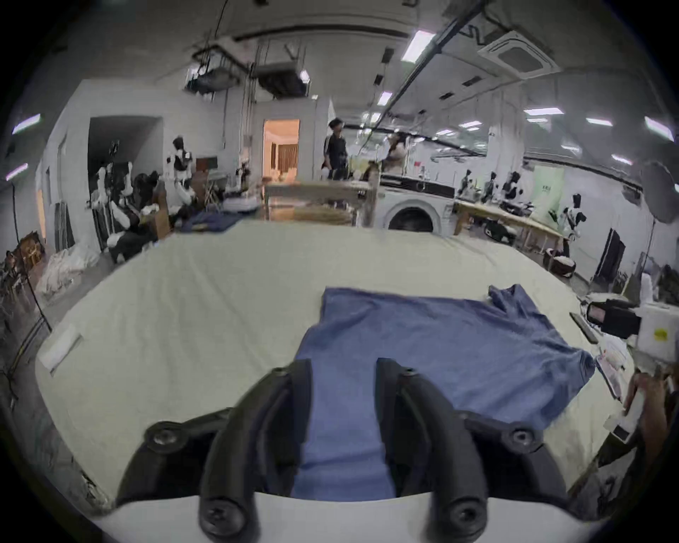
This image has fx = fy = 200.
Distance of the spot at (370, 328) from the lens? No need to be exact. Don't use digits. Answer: thirty-six centimetres
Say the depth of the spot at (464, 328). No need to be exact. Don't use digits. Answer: thirty-six centimetres
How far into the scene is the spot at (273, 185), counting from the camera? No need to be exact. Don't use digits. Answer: one hundred thirty-two centimetres
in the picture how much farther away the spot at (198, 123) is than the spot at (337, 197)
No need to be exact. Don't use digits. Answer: one hundred ninety-three centimetres
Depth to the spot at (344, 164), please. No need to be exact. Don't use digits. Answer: two hundred fifty-two centimetres
